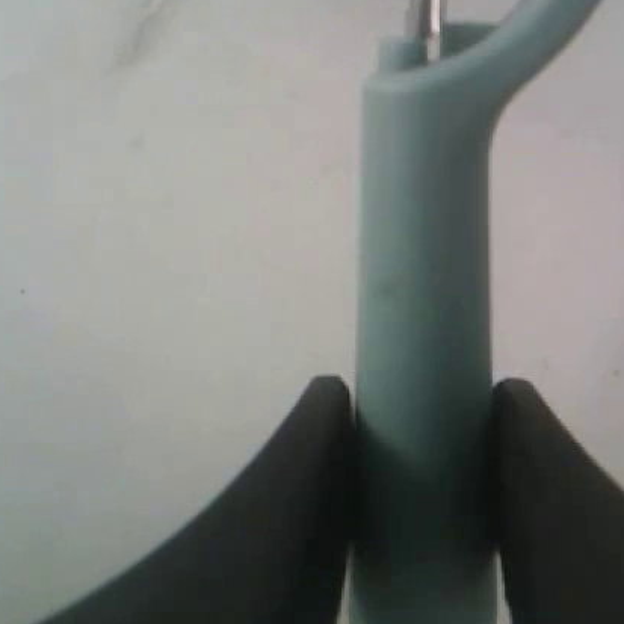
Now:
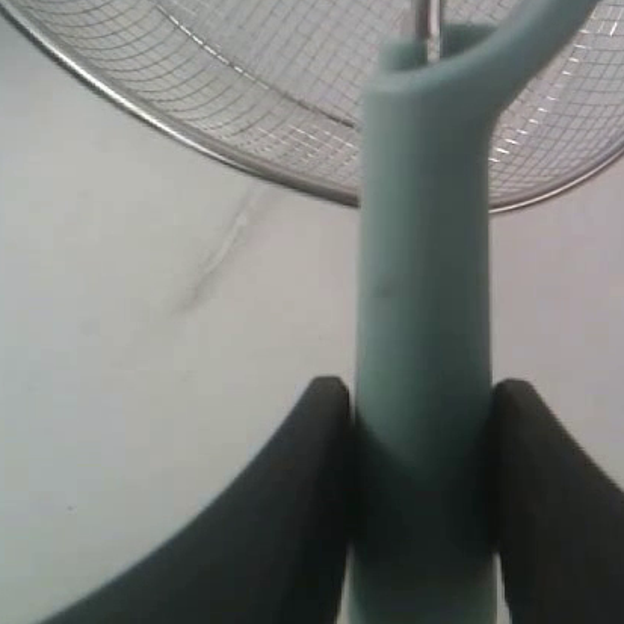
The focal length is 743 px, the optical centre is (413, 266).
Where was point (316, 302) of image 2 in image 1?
[280, 51]
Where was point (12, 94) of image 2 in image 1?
out of view
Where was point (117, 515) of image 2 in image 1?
[73, 297]
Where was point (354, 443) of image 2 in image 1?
on the gripper
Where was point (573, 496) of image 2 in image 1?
on the gripper
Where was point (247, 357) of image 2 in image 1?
[203, 118]
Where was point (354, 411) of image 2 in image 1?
on the gripper
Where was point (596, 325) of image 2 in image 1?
[612, 71]
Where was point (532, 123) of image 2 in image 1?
out of view
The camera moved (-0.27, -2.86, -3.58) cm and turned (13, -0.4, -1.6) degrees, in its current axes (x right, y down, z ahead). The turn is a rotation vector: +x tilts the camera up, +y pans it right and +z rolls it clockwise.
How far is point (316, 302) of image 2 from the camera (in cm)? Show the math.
In image 1: (280, 51)
Lens distortion: small
With the camera's turn undone = (280, 51) rotated by (-13, 0.4, 1.6) degrees = (294, 222)
Shift in y = 222 − 302 = -80 px
Pixels from centre = 222 − 266 = -44 px
Depth = (focal length × move down − pixels from centre × move ahead) / shift = (743 × (-2.86) − (-44) × (-3.58)) / (-80) = (-2124.98 − 157.52) / (-80) = -2282.5 / (-80) = 28.5 cm
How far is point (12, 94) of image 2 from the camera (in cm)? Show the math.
In image 1: out of view, so can't triangulate
Estimated depth ≈ 29.4 cm
